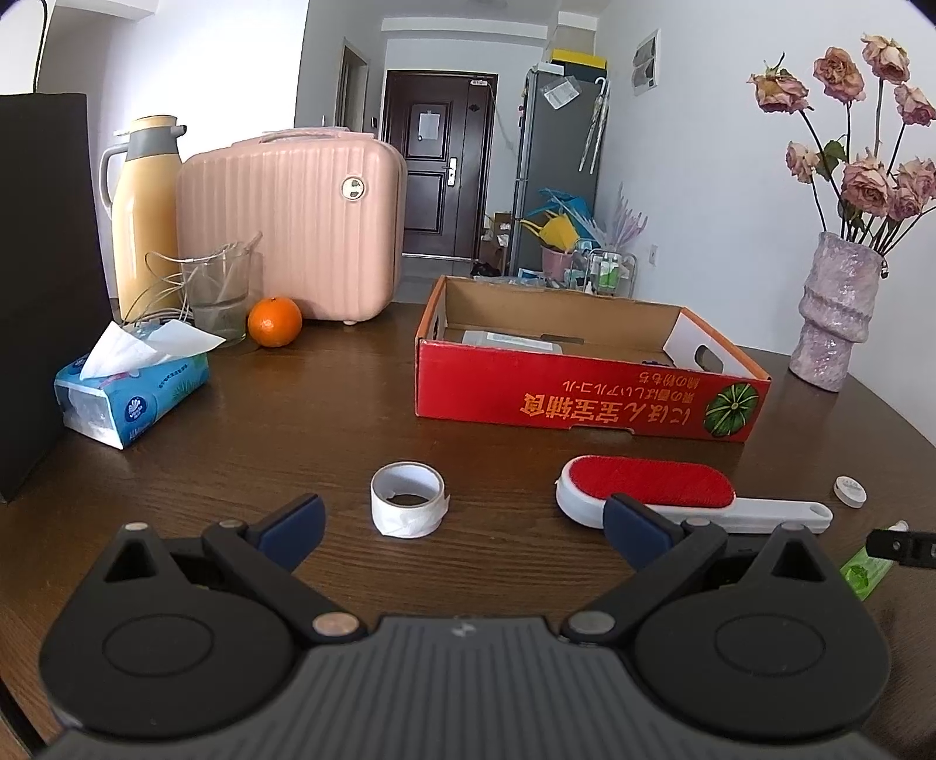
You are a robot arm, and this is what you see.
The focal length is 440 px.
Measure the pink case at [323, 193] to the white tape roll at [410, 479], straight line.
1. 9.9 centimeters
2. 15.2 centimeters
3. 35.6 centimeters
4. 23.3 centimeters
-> 3.
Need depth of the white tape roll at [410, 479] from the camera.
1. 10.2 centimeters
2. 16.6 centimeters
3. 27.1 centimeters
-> 3.
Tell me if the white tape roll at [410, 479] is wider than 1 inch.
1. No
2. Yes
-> 2.
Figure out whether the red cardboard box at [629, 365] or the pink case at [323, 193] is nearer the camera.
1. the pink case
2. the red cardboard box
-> 2.
